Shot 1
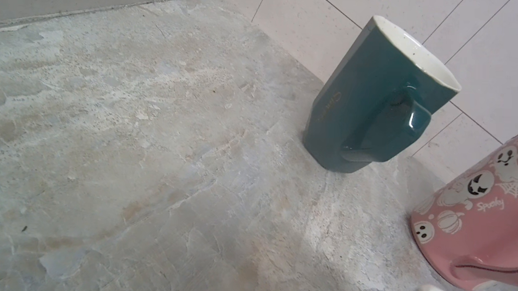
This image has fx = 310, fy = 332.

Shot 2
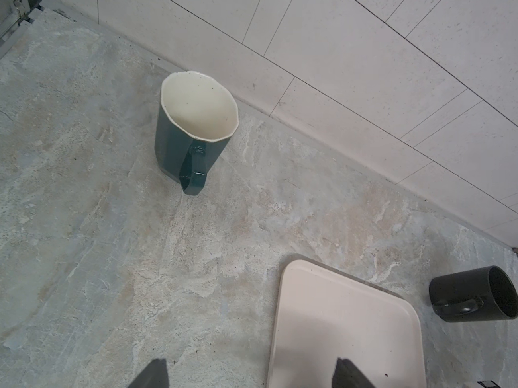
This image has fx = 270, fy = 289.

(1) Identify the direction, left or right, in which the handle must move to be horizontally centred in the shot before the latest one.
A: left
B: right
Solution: A
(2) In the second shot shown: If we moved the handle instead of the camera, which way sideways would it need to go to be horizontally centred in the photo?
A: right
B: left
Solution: B
